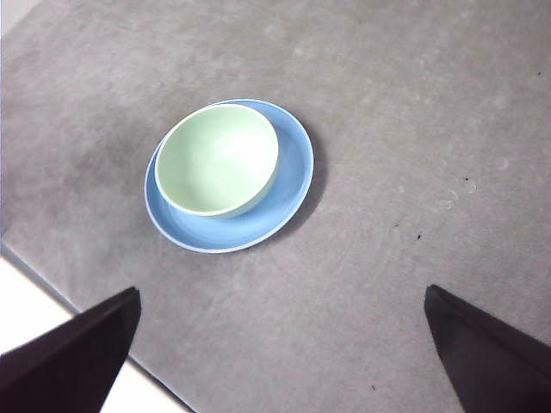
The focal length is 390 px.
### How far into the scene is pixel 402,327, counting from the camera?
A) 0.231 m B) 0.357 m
B

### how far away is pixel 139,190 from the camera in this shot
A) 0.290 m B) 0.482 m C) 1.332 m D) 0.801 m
B

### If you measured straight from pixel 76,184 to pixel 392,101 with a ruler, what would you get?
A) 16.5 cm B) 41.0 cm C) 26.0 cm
B

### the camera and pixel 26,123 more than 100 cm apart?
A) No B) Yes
A

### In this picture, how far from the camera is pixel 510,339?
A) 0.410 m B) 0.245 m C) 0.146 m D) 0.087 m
D

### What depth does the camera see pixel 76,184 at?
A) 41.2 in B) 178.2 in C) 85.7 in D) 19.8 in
D

